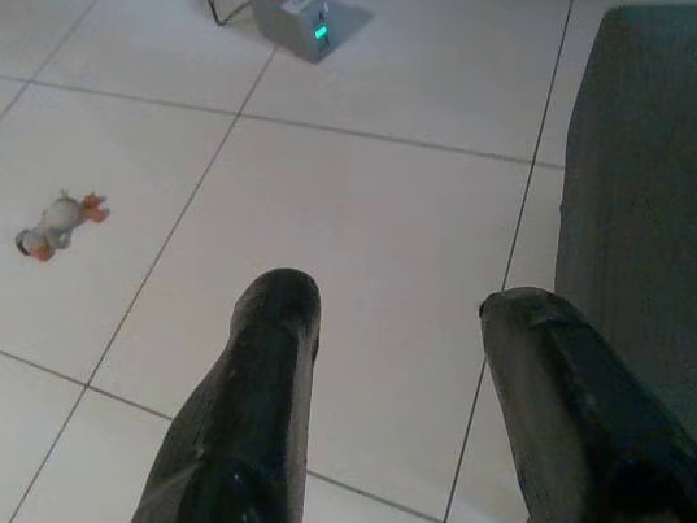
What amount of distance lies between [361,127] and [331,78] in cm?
14.6

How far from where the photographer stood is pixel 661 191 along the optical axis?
43.1cm

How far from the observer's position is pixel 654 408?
0.211ft

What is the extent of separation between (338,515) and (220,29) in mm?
999

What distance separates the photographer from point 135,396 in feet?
2.60

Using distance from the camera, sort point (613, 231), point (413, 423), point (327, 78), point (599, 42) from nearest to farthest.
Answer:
point (613, 231)
point (599, 42)
point (413, 423)
point (327, 78)

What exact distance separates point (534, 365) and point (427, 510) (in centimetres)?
66.6

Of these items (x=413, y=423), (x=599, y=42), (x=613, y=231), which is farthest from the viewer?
(x=413, y=423)

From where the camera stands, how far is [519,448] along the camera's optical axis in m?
0.09

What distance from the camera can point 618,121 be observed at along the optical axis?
1.562 feet

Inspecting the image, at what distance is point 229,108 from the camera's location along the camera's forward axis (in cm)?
103.5

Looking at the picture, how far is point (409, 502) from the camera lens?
2.212 ft

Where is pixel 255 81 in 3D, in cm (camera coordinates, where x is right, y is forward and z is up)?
(-18.8, 106.1, 36.3)

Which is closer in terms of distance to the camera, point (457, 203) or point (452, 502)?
point (452, 502)

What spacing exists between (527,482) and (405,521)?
0.66m

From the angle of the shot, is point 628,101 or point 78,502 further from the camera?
point 78,502

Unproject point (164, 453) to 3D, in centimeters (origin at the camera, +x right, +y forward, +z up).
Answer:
(-2.2, 6.3, -2.3)

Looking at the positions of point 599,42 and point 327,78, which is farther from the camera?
point 327,78

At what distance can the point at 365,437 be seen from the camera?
718mm

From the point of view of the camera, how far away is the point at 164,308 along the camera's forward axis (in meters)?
0.85

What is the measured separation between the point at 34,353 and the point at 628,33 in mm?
929

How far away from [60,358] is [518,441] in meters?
0.90

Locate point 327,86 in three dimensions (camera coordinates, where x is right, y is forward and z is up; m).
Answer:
(-0.041, 1.026, 0.342)
